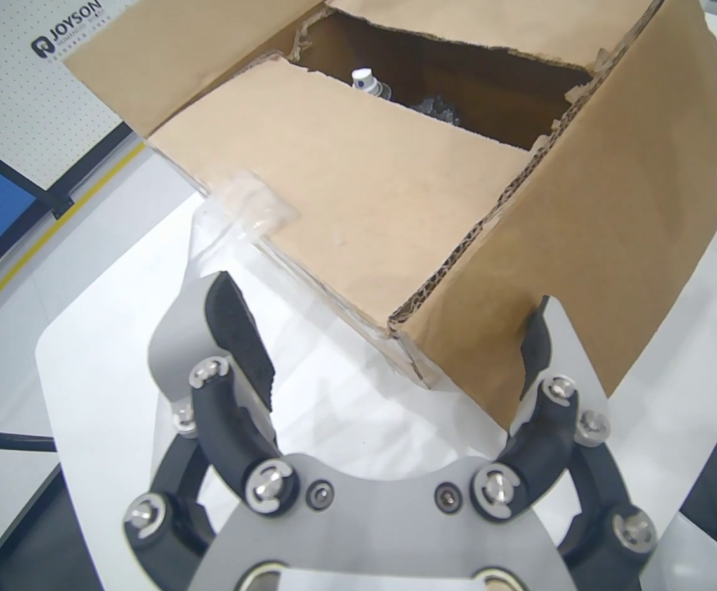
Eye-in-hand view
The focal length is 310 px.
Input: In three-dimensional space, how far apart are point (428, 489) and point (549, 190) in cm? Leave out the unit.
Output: 10.8
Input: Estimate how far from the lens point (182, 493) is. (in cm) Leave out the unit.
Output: 7.6
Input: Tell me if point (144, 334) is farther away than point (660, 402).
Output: yep
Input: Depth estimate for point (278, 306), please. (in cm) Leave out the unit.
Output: 32.1
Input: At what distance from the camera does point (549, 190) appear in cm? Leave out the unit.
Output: 10.7
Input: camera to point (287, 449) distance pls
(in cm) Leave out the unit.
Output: 26.0
